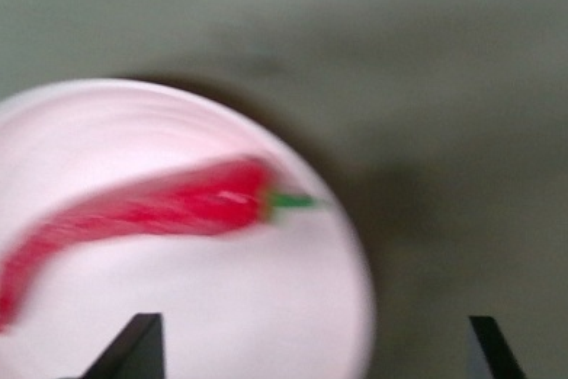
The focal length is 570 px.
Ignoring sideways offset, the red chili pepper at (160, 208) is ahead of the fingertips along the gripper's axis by 69mm.
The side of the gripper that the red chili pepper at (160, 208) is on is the left.
